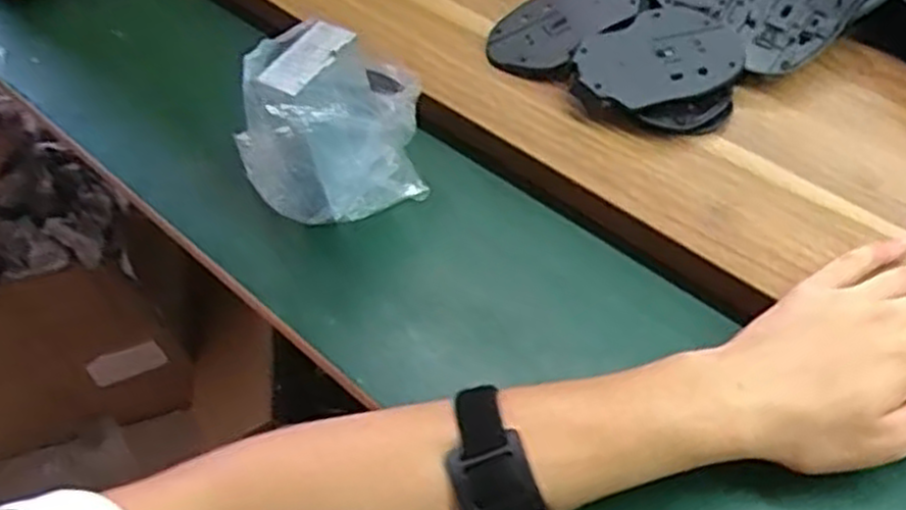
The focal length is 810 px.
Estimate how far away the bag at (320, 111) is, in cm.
49.7
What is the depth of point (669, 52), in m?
0.52
